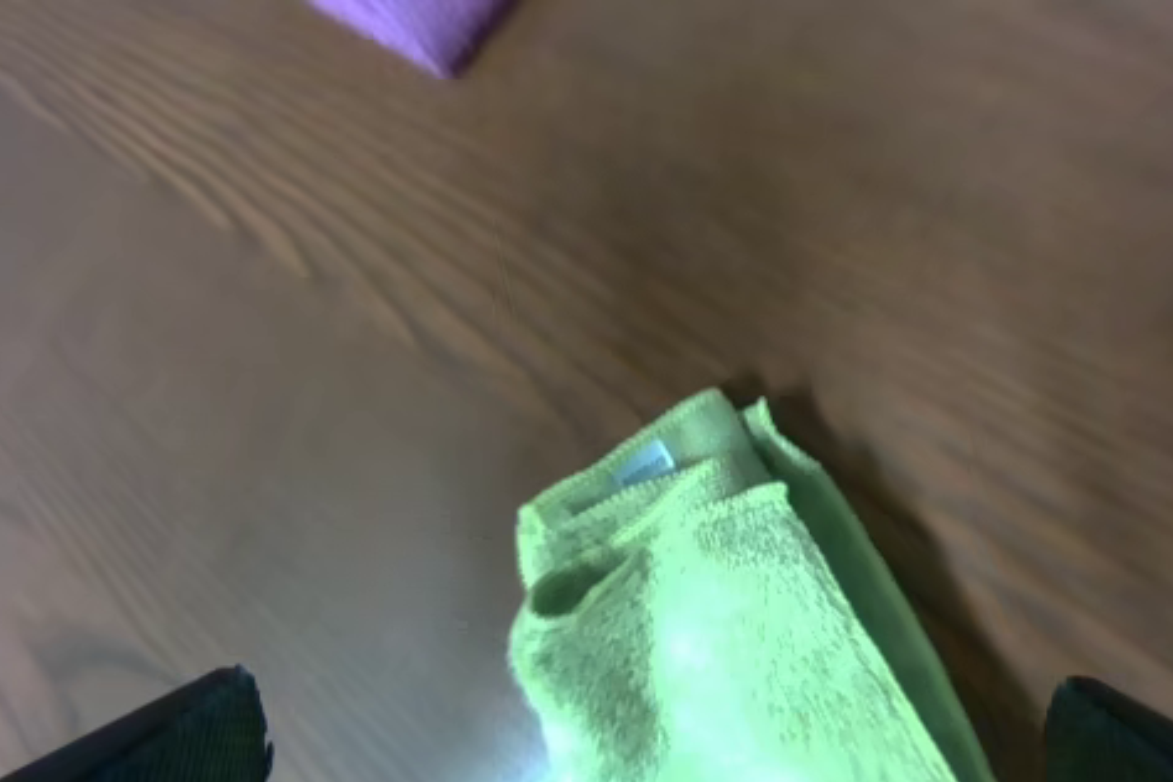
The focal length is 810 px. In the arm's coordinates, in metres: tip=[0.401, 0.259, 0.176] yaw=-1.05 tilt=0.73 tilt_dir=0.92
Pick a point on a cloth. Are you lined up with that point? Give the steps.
Cloth: at (763, 746)
Spot straight below the gripper: (807, 681)
Offset right in the image: about -0.014 m
Offset up in the image: about -0.018 m
Image right, in the arm's axes = (cos(yaw), sin(yaw)) = (cos(-1.05), sin(-1.05)) = (0.498, -0.867)
Image up, in the arm's axes = (-sin(yaw), cos(yaw)) = (0.867, 0.498)
Move = offset right * image right + offset up * image up = -0.014 * (0.498, -0.867) + (-0.018) * (0.867, 0.498) = (-0.023, 0.003) m
Target = tip + move = (0.401, 0.259) + (-0.023, 0.003) = (0.378, 0.262) m
Distance to move = sqrt((-0.023)^2 + 0.003^2) = 0.023 m
Lined up (within 0.02 m)? 0.023 >= 0.02, so no
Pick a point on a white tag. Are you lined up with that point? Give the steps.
White tag: at (647, 461)
Spot straight below the gripper: (807, 681)
Offset right in the image: about -0.055 m
Offset up in the image: about 0.069 m
Image right, in the arm's axes = (cos(yaw), sin(yaw)) = (cos(-1.05), sin(-1.05)) = (0.498, -0.867)
Image up, in the arm's axes = (-sin(yaw), cos(yaw)) = (0.867, 0.498)
Move = offset right * image right + offset up * image up = -0.055 * (0.498, -0.867) + 0.069 * (0.867, 0.498) = (0.032, 0.082) m
Target = tip + move = (0.401, 0.259) + (0.032, 0.082) = (0.433, 0.341) m
Distance to move = sqrt(0.032^2 + 0.082^2) = 0.088 m
Lined up (within 0.02 m)? 0.088 >= 0.02, so no
